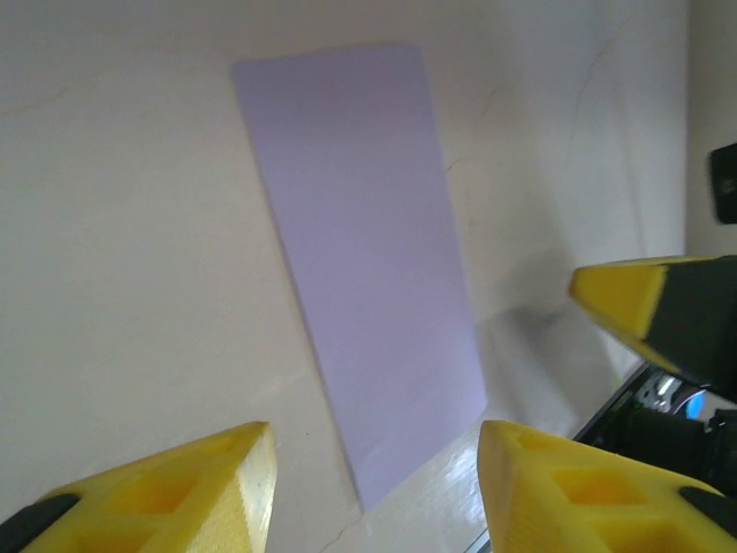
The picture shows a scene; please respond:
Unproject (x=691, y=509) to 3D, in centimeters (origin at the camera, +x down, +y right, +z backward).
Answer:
(3.1, 4.2, -5.9)

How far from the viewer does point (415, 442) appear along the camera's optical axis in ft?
0.76

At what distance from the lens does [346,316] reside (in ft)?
0.64

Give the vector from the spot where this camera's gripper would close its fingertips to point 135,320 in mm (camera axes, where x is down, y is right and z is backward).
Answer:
(-21, -74, -45)

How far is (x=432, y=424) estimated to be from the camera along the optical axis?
9.51 inches

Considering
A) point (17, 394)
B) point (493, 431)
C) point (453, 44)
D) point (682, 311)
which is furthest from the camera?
point (453, 44)

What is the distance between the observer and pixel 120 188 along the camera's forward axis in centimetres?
13.3

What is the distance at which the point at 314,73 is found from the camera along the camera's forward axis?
17.6cm

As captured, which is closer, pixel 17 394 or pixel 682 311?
pixel 17 394

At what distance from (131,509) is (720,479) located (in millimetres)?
427

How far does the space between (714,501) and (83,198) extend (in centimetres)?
15.3

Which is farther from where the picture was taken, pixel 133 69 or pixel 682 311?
pixel 682 311

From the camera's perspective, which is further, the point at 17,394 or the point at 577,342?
the point at 577,342

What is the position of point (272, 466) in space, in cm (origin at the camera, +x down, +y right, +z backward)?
(3.9, -2.0, -9.2)

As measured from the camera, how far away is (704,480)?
13.80 inches

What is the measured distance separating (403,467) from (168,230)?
0.16 meters

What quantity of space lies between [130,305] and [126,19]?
0.09 metres

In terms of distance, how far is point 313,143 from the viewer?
7.02 inches

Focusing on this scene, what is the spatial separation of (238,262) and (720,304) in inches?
8.03

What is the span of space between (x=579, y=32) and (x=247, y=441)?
367 millimetres

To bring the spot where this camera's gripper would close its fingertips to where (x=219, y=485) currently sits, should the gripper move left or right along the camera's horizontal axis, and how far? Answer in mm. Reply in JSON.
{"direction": "left", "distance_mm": 24}

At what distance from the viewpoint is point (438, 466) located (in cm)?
24.8

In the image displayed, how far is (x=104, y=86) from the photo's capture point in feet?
0.42

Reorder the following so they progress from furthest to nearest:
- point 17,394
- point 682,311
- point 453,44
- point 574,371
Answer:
point 574,371 → point 453,44 → point 682,311 → point 17,394

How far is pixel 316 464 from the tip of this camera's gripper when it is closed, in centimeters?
11.0

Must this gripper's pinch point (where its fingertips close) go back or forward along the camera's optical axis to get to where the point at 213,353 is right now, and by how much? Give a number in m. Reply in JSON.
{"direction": "forward", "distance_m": 0.063}

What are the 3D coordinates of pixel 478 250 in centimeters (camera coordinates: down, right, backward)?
(-1.4, 6.3, -25.9)
